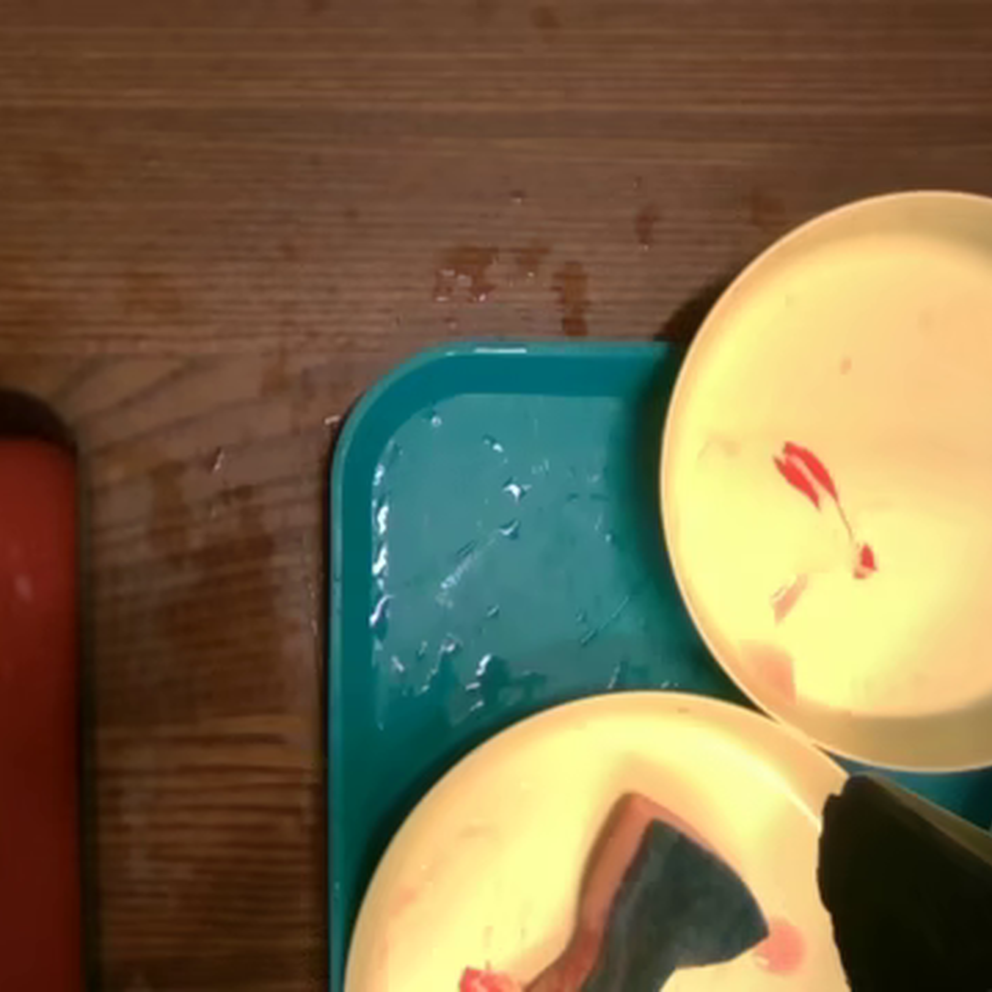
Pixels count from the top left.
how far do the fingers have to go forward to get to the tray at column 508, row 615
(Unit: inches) About 7.1 inches along the axis.
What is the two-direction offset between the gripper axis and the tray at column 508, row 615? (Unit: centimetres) Move 3.9 centimetres right and 9.4 centimetres down.
